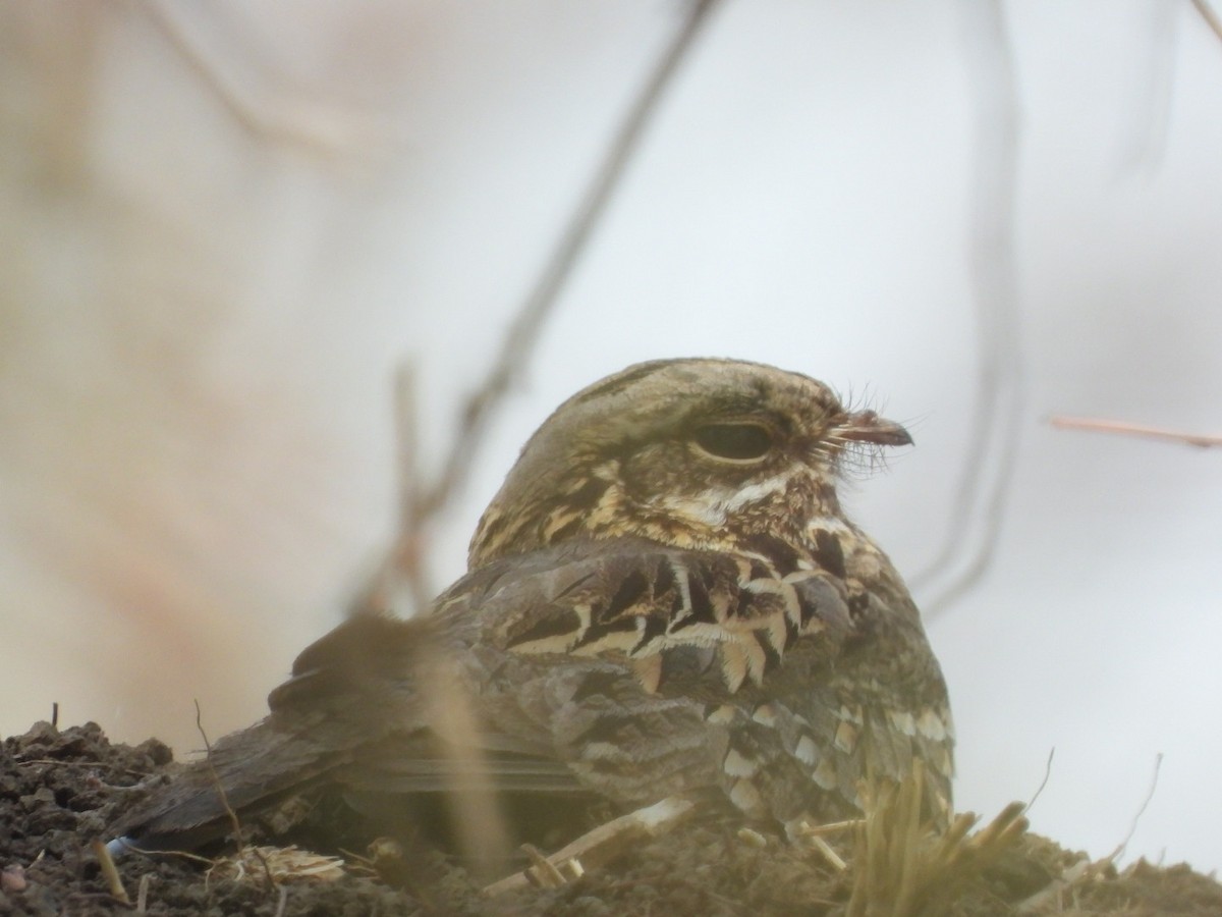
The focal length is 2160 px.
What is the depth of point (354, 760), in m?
0.375
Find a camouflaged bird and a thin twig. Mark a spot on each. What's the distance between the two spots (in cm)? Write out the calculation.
Camouflaged bird: pixel (629, 629), depth ≈ 42.8 cm
Thin twig: pixel (224, 799), depth ≈ 37.3 cm
Difference across the image ≈ 7.5 cm
Depth difference = 42.8 - 37.3 = 5.5 cm
Total distance = sqrt(difference across the image^2 + depth difference^2) = sqrt(7.5^2 + 5.5^2) = 9.3 cm
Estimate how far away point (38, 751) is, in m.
0.440
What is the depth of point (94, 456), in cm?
39.0
